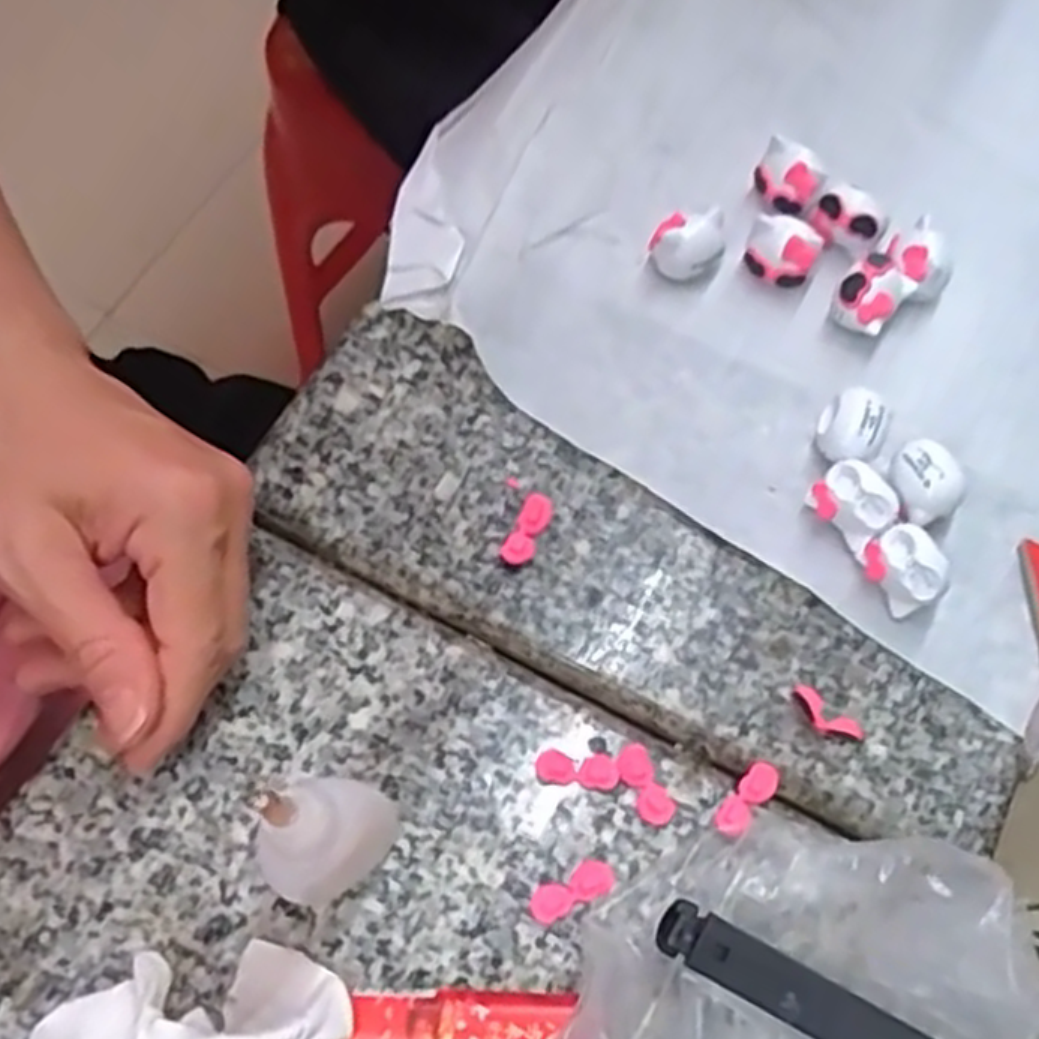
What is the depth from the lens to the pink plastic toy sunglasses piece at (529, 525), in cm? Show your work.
Opposite edges: (544, 495), (508, 567)
True span parallel to the image plane ~ 2.6 cm
Span in pixels = sqrt((544 - 508)**2 + (567 - 495)**2) = 80 px
Focal length ~ 1020 px
Depth = focal length * true span / span in pixels = 1020 * 2.6 / 80 = 33.1 cm
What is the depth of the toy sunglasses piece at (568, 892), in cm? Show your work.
Opposite edges: (529, 913), (612, 868)
True span parallel to the image plane ~ 2.7 cm
Span in pixels = sqrt((612 - 529)**2 + (913 - 868)**2) = 94 px
Depth = focal length * true span / span in pixels = 1020 * 2.7 / 94 = 29.3 cm
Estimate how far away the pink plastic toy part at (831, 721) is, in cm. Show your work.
Opposite edges: (792, 689), (861, 742)
True span parallel to the image plane ~ 2.6 cm
Span in pixels = sqrt((861 - 792)**2 + (742 - 689)**2) = 87 px
Depth = focal length * true span / span in pixels = 1020 * 2.6 / 87 = 30.5 cm
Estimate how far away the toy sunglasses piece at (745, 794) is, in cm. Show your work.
Opposite edges: (774, 766), (719, 832)
True span parallel to the image plane ~ 2.6 cm
Span in pixels = sqrt((774 - 719)**2 + (832 - 766)**2) = 86 px
Depth = focal length * true span / span in pixels = 1020 * 2.6 / 86 = 30.8 cm
